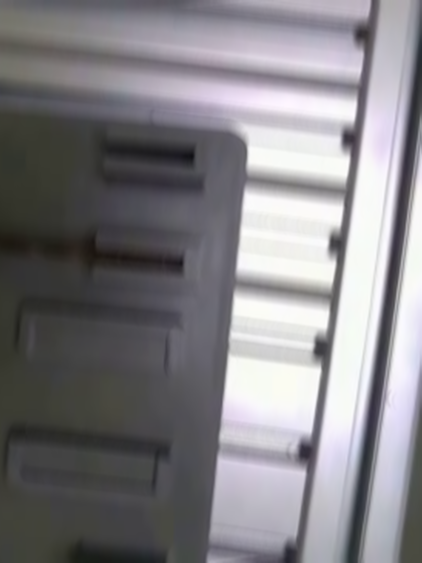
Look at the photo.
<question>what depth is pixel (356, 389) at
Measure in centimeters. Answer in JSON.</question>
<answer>{"estimate_cm": 23.8}</answer>
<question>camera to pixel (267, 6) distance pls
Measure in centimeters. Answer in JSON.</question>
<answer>{"estimate_cm": 22.8}</answer>
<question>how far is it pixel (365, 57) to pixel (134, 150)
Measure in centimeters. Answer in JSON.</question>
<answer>{"estimate_cm": 9.7}</answer>
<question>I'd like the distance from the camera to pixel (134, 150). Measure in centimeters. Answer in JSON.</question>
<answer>{"estimate_cm": 20.3}</answer>
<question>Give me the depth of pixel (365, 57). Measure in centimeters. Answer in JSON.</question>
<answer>{"estimate_cm": 23.2}</answer>
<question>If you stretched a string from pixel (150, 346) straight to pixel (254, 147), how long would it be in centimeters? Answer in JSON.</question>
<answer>{"estimate_cm": 8.4}</answer>
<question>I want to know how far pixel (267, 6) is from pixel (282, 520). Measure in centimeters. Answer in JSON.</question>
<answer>{"estimate_cm": 19.4}</answer>
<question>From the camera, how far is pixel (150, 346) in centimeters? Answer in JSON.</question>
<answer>{"estimate_cm": 22.0}</answer>
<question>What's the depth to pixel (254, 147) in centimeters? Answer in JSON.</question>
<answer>{"estimate_cm": 23.0}</answer>
